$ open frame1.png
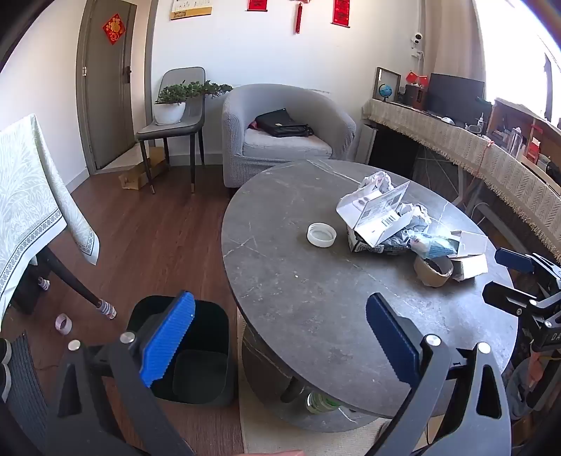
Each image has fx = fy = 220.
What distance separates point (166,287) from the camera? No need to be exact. ~29 inches
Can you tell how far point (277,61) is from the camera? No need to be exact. ~47 inches
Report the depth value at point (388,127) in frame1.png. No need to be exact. ~51 inches
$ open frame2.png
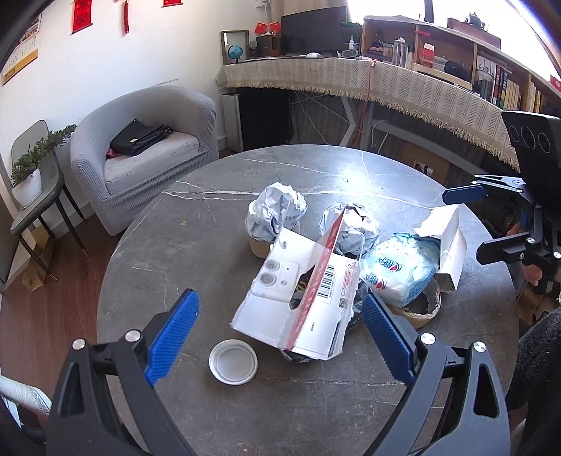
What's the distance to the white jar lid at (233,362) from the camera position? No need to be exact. ~5 inches
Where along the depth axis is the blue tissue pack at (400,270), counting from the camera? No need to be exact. ~5 inches
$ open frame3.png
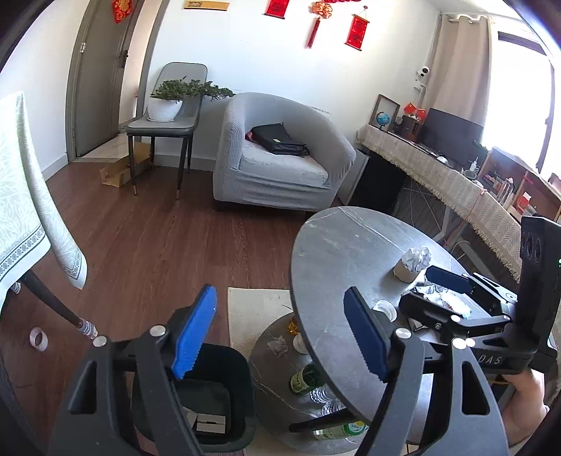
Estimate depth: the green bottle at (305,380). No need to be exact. ~15 inches
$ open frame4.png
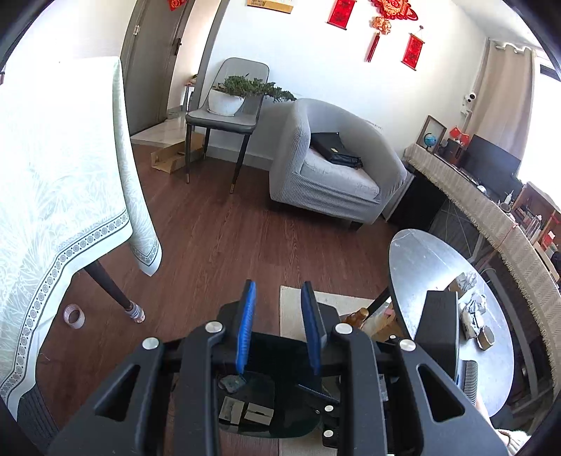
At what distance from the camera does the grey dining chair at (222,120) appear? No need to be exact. ~41 inches
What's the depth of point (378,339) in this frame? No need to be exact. ~15 inches
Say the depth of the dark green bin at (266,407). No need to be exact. ~19 inches
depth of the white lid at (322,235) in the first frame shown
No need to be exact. ~9 inches
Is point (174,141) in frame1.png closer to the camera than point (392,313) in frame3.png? no
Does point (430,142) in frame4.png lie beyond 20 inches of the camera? yes
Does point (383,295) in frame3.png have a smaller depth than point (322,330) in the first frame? no
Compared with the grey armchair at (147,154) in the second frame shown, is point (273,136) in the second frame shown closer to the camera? no
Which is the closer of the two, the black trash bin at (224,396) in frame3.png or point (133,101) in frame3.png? the black trash bin at (224,396) in frame3.png
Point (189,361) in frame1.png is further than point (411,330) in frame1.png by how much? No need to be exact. ~18 inches
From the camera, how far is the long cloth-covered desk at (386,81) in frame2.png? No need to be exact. ~23 inches
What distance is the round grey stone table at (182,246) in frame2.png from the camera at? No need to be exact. ~8 inches
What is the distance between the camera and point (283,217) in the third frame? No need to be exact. ~52 inches
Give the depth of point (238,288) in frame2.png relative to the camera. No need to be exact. ~7 inches
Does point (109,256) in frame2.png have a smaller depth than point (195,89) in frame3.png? yes
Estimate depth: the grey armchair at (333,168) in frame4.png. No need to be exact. ~43 inches
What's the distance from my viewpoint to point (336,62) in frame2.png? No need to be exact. ~27 inches
